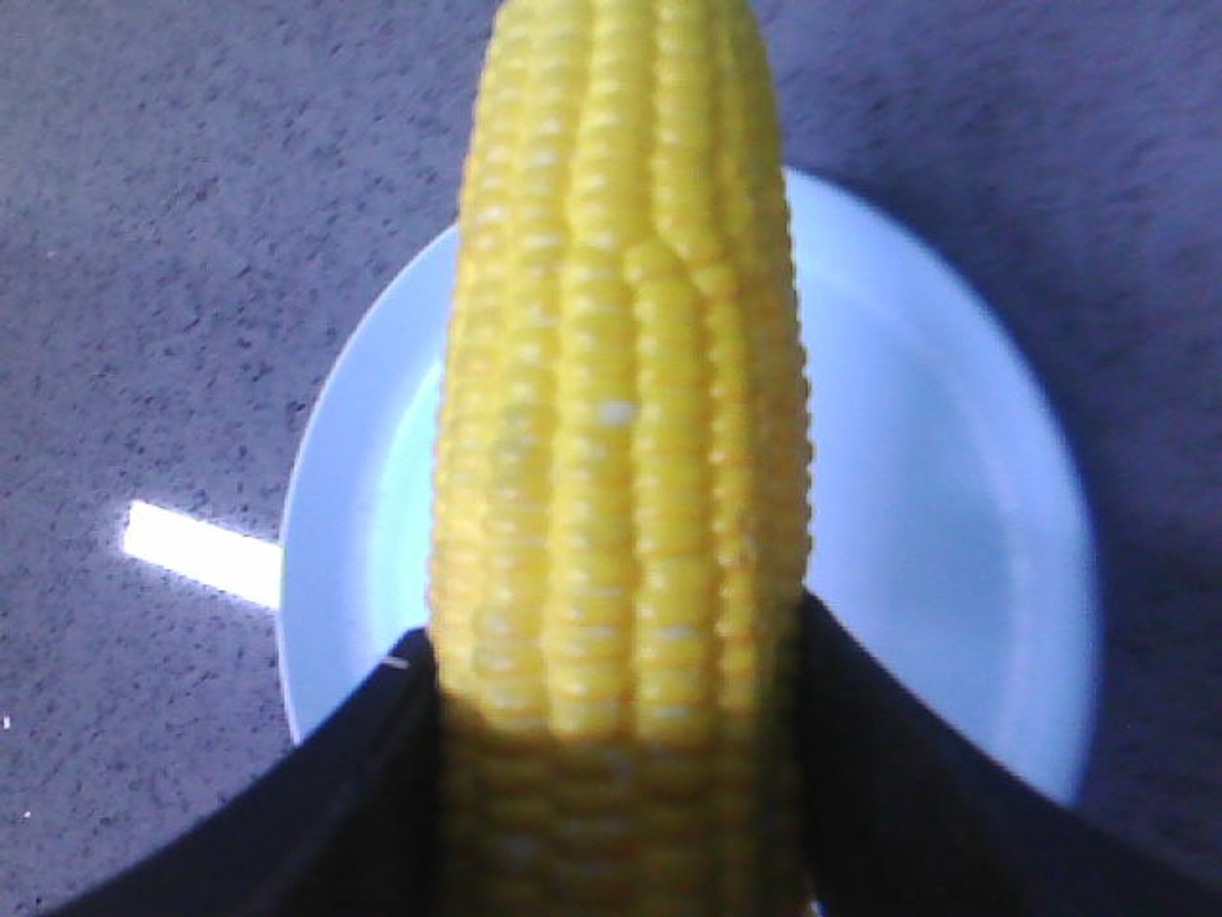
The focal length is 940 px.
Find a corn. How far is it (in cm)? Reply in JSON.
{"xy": [621, 543], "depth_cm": 8.6}
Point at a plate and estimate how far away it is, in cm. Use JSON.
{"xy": [951, 562], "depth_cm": 17.3}
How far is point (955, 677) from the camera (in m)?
0.17
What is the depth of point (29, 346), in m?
0.35
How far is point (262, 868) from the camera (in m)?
0.07
